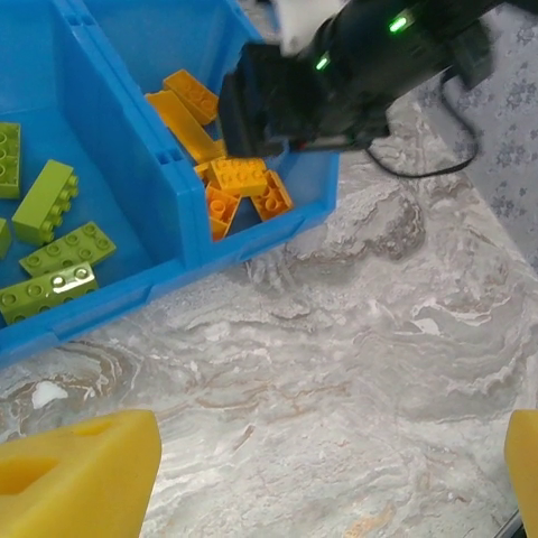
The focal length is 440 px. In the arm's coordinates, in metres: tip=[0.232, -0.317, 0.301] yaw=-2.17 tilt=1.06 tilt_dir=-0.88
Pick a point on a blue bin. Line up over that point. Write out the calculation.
Blue bin: at (59, 67)
Where the gripper would land: (159, 507)
Offset right in the image ≈ -0.154 m
Offset up in the image ≈ 0.323 m
Image right, in the arm's axes = (cos(yaw), sin(yaw)) = (cos(-2.17), sin(-2.17)) = (-0.564, -0.826)
Image up, in the arm's axes = (-sin(yaw), cos(yaw)) = (0.826, -0.564)
Move = offset right * image right + offset up * image up = -0.154 * (-0.564, -0.826) + 0.323 * (0.826, -0.564) = (0.354, -0.055) m
Goal = tip + move = (0.232, -0.317) + (0.354, -0.055) = (0.586, -0.372) m
Distance to move = sqrt(0.354^2 + (-0.055)^2) = 0.358 m
Lined up already (within 0.02 m)? 0.358 >= 0.02, so no
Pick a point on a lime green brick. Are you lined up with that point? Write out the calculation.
Lime green brick: at (47, 201)
Where the gripper would land: (159, 507)
Offset right in the image ≈ -0.129 m
Offset up in the image ≈ 0.204 m
Image right, in the arm's axes = (cos(yaw), sin(yaw)) = (cos(-2.17), sin(-2.17)) = (-0.564, -0.826)
Image up, in the arm's axes = (-sin(yaw), cos(yaw)) = (0.826, -0.564)
Move = offset right * image right + offset up * image up = -0.129 * (-0.564, -0.826) + 0.204 * (0.826, -0.564) = (0.241, -0.009) m
Goal = tip + move = (0.232, -0.317) + (0.241, -0.009) = (0.473, -0.326) m
Distance to move = sqrt(0.241^2 + (-0.009)^2) = 0.241 m
Lined up (within 0.02 m)? 0.241 >= 0.02, so no
